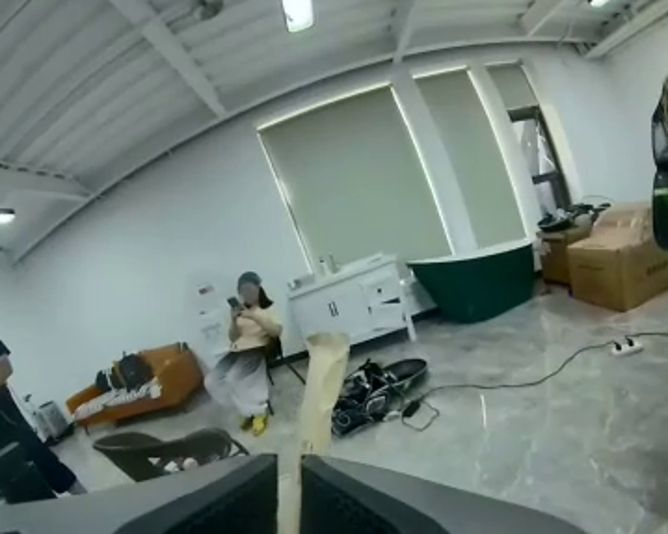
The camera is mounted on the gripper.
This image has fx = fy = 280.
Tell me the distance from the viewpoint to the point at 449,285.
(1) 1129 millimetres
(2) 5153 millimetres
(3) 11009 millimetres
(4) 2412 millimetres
4
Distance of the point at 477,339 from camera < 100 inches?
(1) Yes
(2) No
1
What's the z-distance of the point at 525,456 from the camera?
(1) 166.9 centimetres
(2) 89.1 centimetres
2
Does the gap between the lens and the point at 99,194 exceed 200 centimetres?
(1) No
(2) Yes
2
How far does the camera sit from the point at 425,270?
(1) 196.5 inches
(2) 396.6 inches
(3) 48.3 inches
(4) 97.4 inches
4
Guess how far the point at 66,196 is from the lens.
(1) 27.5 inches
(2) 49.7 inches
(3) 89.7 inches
3
